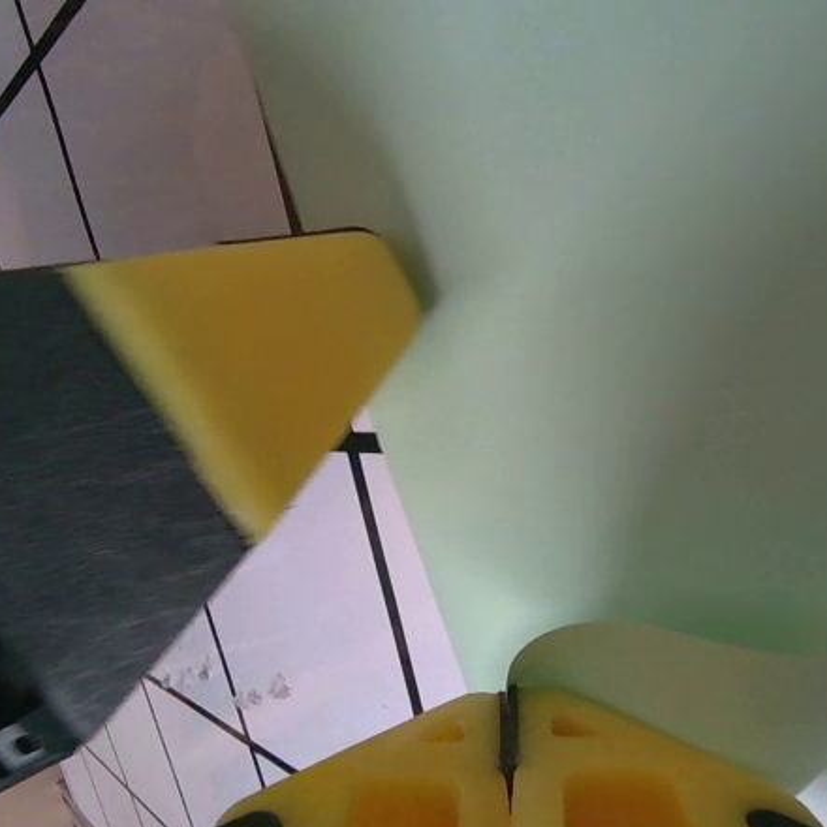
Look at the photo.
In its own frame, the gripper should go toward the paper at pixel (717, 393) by 23 millimeters to the right and 42 millimeters up.
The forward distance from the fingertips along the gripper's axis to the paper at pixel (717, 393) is 10 millimeters.
